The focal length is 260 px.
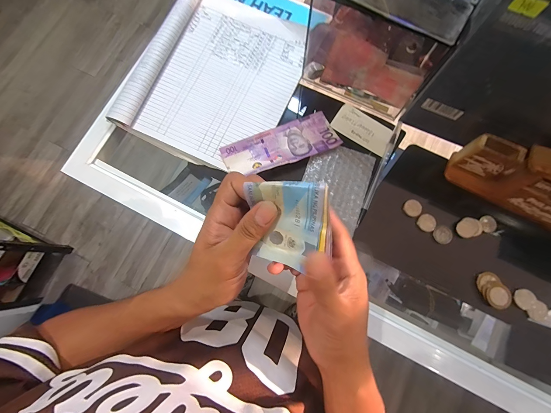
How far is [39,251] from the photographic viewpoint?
47.25 inches

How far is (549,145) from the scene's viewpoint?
0.983 feet

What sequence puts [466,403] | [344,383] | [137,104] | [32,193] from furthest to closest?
[32,193], [466,403], [137,104], [344,383]

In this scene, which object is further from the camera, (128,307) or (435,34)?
(128,307)

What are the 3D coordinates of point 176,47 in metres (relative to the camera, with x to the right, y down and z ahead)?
(-0.146, -0.234, 0.390)

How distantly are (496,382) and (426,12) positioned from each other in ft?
1.39

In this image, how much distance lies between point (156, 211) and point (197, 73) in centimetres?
20.8

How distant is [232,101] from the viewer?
38.1 centimetres

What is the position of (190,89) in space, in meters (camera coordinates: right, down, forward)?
(-0.123, -0.171, 0.384)

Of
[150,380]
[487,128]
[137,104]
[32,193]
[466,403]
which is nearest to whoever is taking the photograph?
[150,380]

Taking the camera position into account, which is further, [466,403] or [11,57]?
[11,57]

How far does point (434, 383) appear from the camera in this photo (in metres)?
1.23

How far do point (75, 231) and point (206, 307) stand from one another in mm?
1514

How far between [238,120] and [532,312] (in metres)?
0.45

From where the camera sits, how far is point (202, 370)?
0.776ft

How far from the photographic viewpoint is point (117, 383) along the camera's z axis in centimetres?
19.8

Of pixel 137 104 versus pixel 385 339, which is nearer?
pixel 385 339

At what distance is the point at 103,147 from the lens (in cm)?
37.9

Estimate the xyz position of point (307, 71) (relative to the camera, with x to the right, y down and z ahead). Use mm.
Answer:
(47, -198, 387)

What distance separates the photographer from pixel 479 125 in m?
0.34

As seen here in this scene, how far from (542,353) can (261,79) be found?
0.68 metres

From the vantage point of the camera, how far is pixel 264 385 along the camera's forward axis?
0.27m

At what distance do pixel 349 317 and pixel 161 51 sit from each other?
1.365ft
